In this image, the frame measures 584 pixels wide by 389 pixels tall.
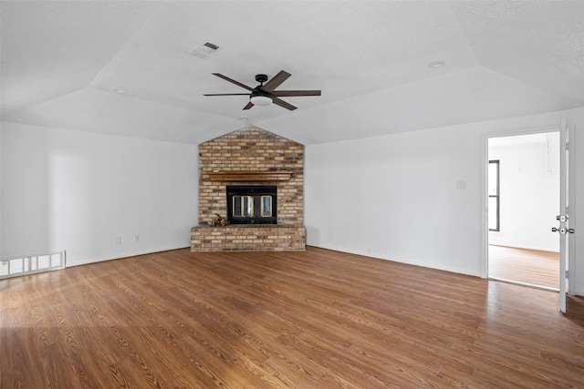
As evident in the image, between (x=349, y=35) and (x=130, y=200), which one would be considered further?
(x=130, y=200)

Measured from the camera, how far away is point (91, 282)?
3.72 m

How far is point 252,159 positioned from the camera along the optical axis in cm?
604

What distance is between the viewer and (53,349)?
2.16 metres

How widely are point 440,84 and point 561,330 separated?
2.78 metres

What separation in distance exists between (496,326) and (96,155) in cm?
607

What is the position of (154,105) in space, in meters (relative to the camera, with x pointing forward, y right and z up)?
(4.24, -2.14, 1.39)

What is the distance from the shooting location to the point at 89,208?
4684 millimetres

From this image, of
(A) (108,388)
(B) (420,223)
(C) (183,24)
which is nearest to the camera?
(A) (108,388)

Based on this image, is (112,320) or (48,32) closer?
(48,32)

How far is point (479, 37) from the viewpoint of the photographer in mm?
2223

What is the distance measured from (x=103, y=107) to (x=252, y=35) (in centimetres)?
296

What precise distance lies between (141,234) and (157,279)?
1848 millimetres

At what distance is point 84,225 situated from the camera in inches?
183

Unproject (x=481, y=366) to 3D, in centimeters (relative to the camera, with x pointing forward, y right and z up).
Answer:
(195, 136, -124)

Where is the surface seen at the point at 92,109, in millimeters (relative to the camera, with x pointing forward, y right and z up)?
(4016, -2943, 1252)

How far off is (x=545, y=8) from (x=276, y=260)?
4.39 metres

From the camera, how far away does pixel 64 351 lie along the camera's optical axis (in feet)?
7.01

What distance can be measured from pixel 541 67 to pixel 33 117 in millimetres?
6175

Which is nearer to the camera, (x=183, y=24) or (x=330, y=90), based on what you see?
(x=183, y=24)

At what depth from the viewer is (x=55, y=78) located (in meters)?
2.81

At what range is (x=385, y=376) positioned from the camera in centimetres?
186

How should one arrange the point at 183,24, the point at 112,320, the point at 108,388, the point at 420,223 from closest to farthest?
1. the point at 108,388
2. the point at 183,24
3. the point at 112,320
4. the point at 420,223
